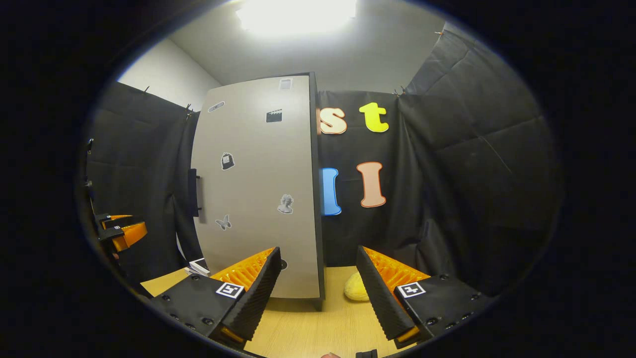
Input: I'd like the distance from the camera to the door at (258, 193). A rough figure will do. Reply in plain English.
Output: The camera sees the door at (258, 193) at a depth of 367mm.
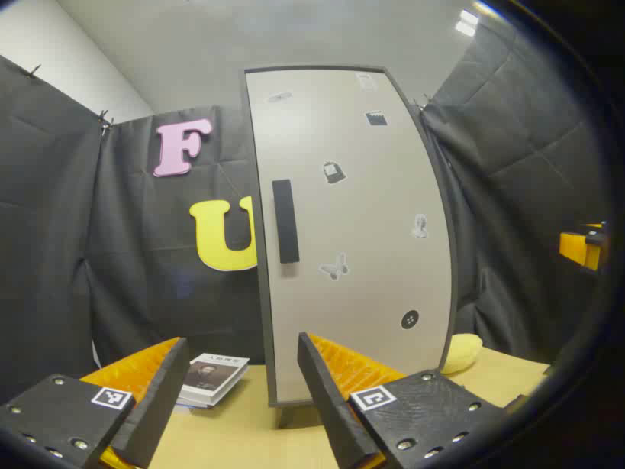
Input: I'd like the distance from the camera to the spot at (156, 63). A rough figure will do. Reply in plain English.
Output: The camera sees the spot at (156, 63) at a depth of 1374mm.
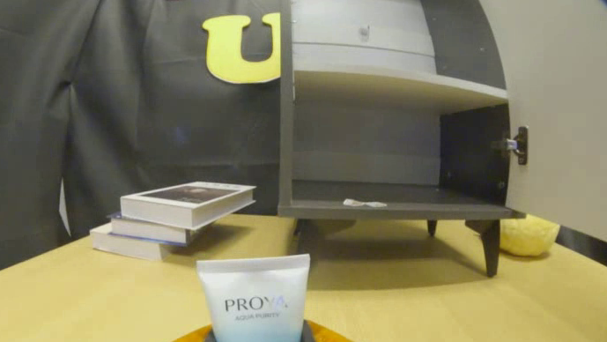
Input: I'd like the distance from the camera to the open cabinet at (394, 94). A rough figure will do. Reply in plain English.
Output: The camera sees the open cabinet at (394, 94) at a depth of 467mm.
